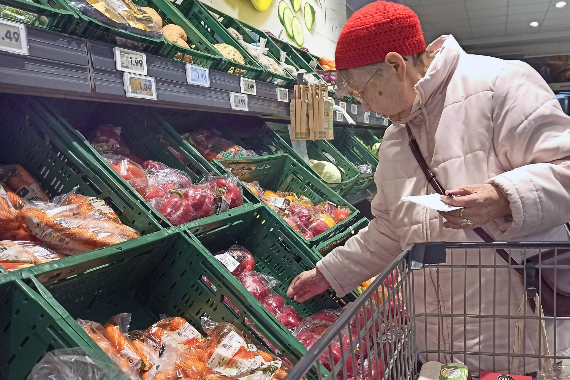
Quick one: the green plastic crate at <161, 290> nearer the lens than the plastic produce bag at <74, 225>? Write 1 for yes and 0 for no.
0

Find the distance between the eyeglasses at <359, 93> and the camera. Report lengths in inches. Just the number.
52.7

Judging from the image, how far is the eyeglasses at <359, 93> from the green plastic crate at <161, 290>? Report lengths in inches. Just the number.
22.9

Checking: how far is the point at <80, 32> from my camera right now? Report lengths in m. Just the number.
1.232

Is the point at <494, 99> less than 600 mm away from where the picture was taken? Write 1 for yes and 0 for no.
0

